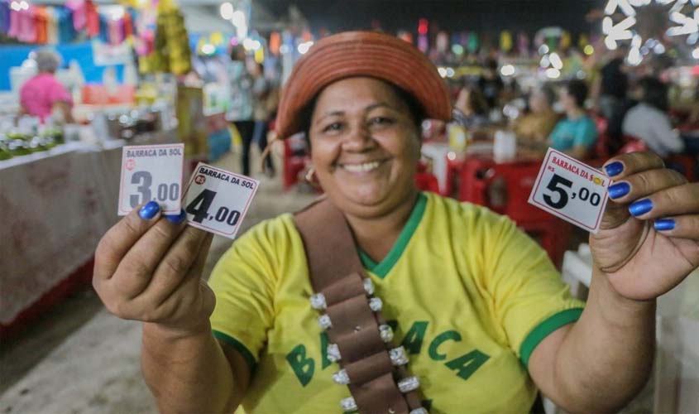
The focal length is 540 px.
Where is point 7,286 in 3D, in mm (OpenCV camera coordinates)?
(-1821, 421, 2893)

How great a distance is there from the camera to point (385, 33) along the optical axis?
52.4 inches

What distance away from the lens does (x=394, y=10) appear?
48.8 feet

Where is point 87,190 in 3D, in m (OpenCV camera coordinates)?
(-1.89, -0.12, 3.92)

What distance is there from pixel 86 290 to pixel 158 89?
20.8ft

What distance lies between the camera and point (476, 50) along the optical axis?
608 inches

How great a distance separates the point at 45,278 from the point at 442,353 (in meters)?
2.92

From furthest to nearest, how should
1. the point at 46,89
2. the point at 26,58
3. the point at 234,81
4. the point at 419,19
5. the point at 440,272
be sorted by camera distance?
the point at 419,19 > the point at 26,58 > the point at 234,81 > the point at 46,89 > the point at 440,272

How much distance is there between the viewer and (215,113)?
10055 millimetres

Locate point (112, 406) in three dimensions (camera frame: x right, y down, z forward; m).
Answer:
(-0.98, 0.82, 2.25)

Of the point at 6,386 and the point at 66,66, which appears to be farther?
the point at 66,66

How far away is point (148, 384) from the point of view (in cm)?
103

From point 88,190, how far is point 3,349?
1.37m

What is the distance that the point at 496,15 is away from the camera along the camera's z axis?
49.4ft

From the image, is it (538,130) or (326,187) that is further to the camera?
(538,130)

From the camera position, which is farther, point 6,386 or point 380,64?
point 6,386

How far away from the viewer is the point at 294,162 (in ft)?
22.0

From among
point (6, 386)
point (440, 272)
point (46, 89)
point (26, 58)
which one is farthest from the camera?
point (26, 58)

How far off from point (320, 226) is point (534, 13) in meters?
15.4

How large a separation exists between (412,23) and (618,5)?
1397 cm

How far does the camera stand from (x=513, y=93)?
10.5 metres

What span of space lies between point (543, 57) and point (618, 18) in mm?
15052

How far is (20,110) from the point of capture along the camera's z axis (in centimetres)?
569
